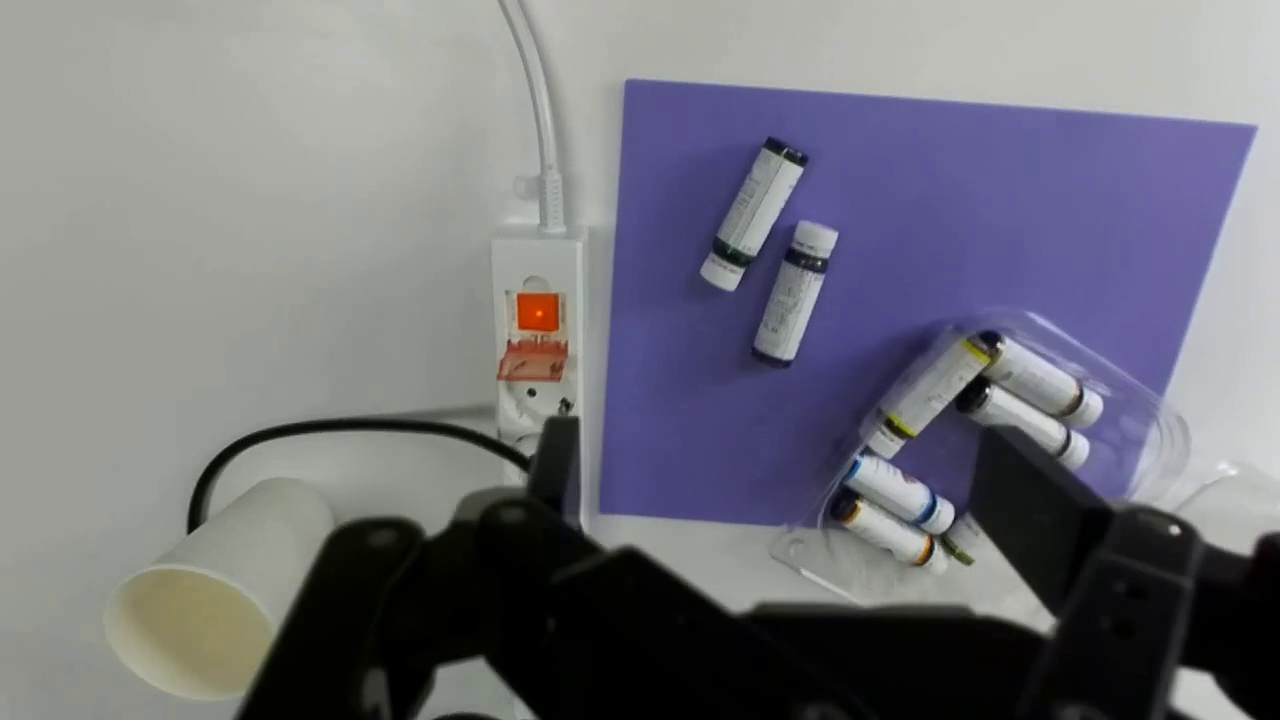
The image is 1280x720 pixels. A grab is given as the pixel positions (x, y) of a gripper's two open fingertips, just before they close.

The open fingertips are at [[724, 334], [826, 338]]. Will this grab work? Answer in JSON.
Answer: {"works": true}

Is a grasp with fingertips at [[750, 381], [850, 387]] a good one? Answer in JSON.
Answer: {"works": false, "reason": "misses"}

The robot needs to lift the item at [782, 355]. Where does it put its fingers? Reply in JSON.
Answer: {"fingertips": [[751, 281], [827, 302]]}

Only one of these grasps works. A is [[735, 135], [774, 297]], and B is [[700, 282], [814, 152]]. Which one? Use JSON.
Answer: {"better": "B", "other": "blocked"}

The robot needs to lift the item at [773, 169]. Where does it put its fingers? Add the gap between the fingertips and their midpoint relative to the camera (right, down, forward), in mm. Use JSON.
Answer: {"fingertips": [[675, 230], [828, 192]], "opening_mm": 83, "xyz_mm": [57, -81, 392]}

